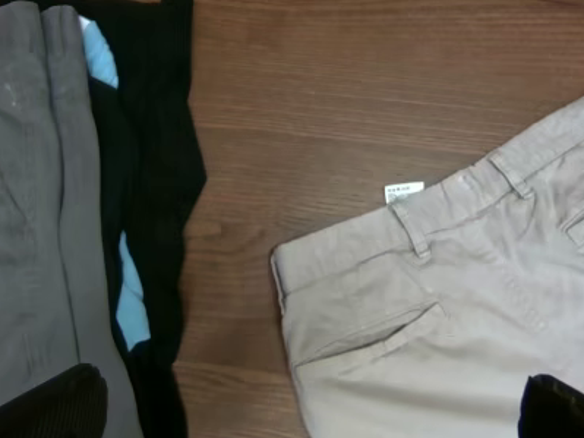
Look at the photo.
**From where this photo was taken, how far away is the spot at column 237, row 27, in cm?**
around 45.9 centimetres

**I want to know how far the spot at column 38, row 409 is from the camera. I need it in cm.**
around 7.5 centimetres

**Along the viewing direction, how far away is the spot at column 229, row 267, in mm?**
around 429 millimetres

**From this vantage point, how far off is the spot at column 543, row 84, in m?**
around 0.445 metres

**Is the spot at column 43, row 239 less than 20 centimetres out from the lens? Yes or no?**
no

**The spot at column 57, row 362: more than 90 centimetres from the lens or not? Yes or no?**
no

